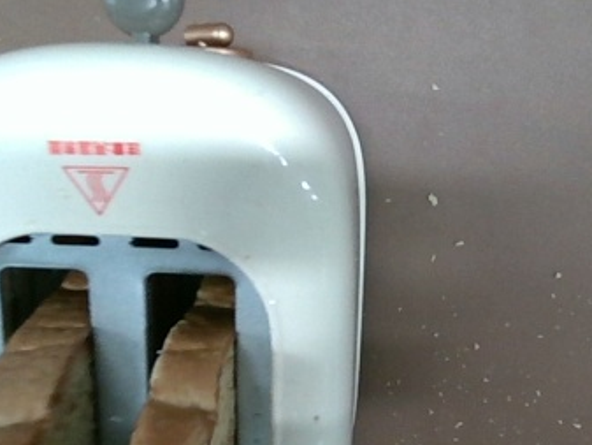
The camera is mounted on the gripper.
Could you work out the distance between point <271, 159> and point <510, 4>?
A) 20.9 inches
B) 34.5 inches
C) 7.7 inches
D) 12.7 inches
C
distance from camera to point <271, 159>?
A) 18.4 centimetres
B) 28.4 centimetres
A
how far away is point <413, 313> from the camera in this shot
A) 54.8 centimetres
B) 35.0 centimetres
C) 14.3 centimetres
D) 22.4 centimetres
B
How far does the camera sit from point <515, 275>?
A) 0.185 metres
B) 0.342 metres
B
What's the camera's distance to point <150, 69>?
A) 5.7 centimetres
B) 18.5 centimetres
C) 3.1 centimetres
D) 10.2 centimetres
B
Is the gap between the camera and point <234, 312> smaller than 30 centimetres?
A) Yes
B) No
A
